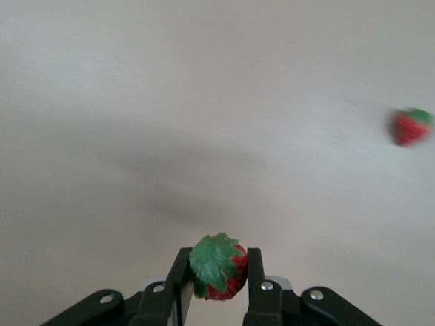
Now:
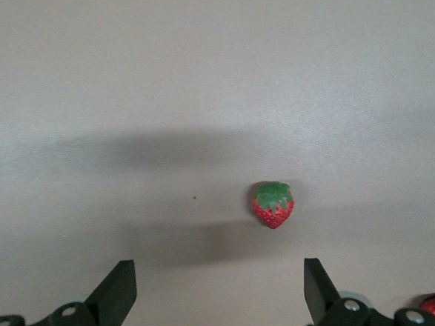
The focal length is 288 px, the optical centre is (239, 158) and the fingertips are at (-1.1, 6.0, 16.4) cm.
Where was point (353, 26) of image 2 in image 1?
out of view
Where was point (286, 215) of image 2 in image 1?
[422, 131]
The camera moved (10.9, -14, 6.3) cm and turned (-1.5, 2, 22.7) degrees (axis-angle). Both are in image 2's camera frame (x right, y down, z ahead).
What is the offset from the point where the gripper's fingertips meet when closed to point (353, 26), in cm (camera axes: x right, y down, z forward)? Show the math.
Match in image 1: out of view, so can't triangulate
Depth ≈ 22.5 cm
Right of the camera ≈ 9.1 cm
Down from the camera ≈ -10.5 cm
Offset = (right, down, depth) - fingertips = (9.1, -10.5, 22.5) - (-1.1, 6.0, 16.4) = (10.2, -16.5, 6.1) cm
Between the fingers? no
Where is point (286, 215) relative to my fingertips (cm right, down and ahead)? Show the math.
Match in image 1: (422, 131)
Lens distortion: small
Without the rotation = (422, 131) rotated by (1.5, -2, -22.7) degrees = (384, 58)
Parallax in y = 58 - 215 = -157 px
Pixels from centre = 58 - 158 = -100 px
Depth = (focal length × move down - pixels from centre × move ahead) / parallax = (288 × (-14) - (-100) × 6.3) / (-157) = (-4032 - (-630)) / (-157) = -3402 / (-157) = 21.7 cm
Right of the camera = (x - centre x) × depth / focal length = (286 - 239) × 21.7 / 288 = 3.5 cm
Down from the camera = (y - centre y) × depth / focal length = (215 - 158) × 21.7 / 288 = 4.3 cm
Offset = (right, down, depth) - fingertips = (3.5, 4.3, 21.7) - (-1.1, 6.0, 16.4) = (4.6, -1.7, 5.3) cm
Between the fingers? no
